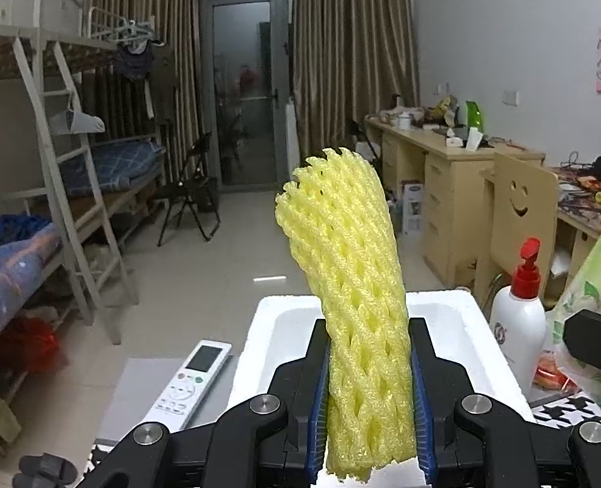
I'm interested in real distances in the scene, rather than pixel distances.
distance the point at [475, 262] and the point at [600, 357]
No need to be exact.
71 inches
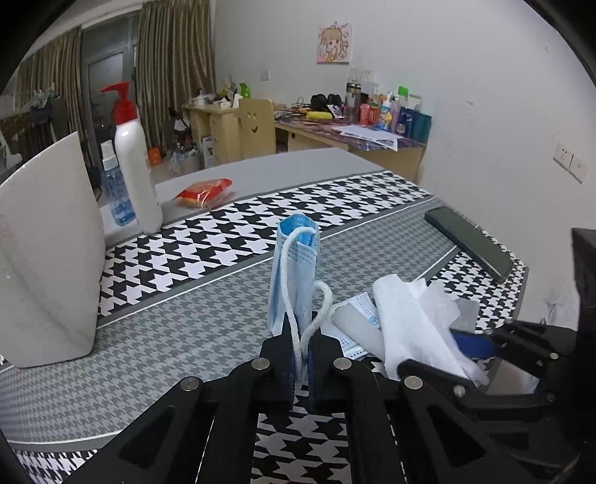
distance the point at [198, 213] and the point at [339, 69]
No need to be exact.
52 inches
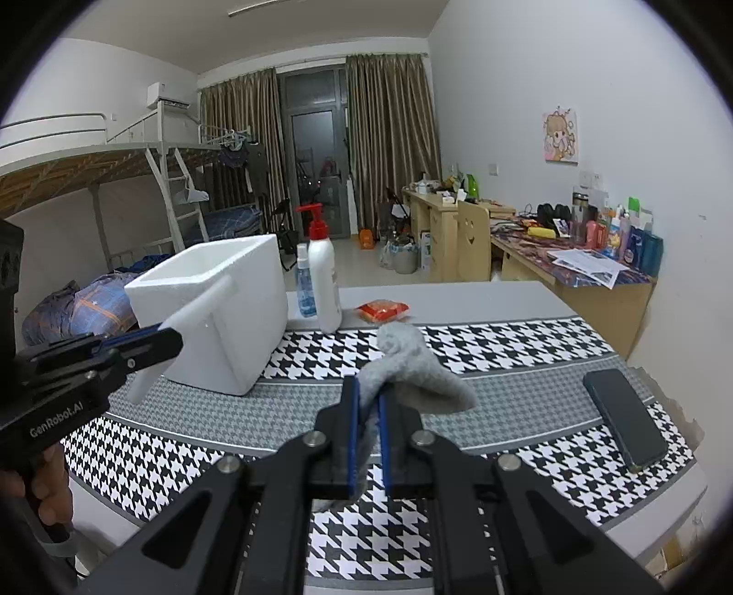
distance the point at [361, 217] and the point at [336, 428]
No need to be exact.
142 inches
